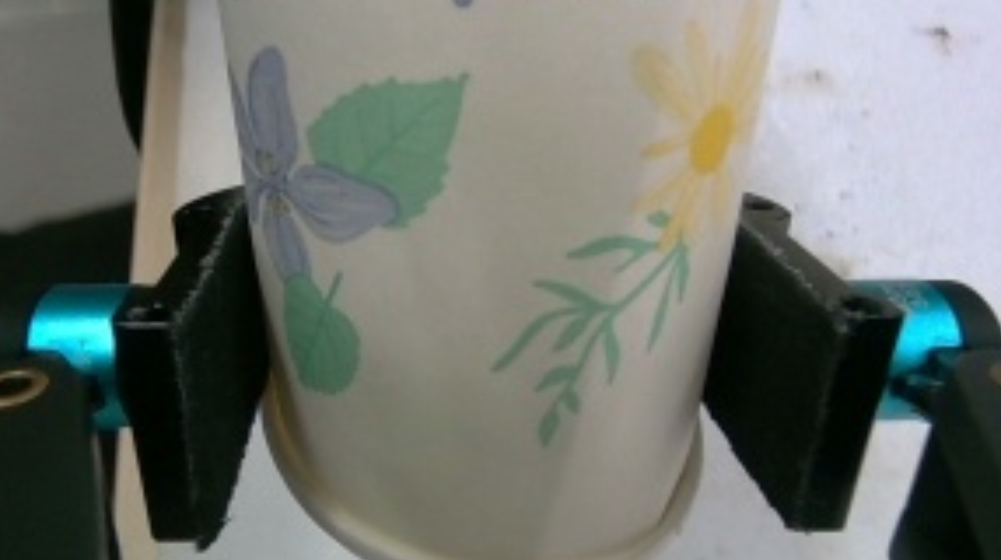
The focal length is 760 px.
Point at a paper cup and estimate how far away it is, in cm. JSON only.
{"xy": [498, 19], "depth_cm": 6.2}
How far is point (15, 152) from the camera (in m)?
1.140
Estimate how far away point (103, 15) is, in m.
1.304
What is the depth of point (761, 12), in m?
0.069
